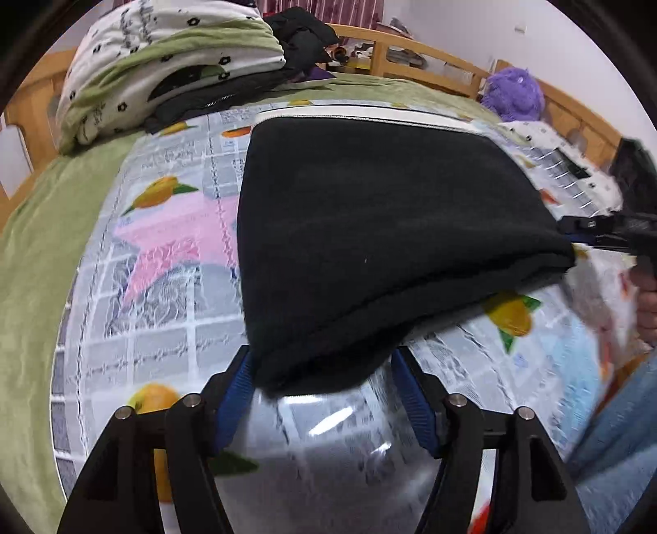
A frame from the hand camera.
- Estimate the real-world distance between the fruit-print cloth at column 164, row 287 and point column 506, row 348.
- Close to 0.234 m.
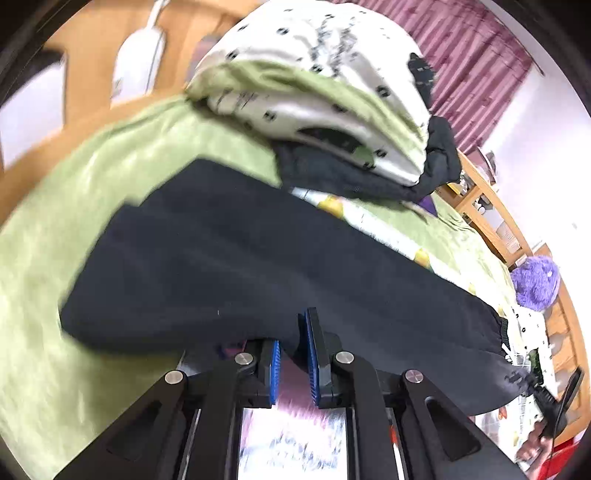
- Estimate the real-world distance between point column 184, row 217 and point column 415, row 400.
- Close to 0.275 m.
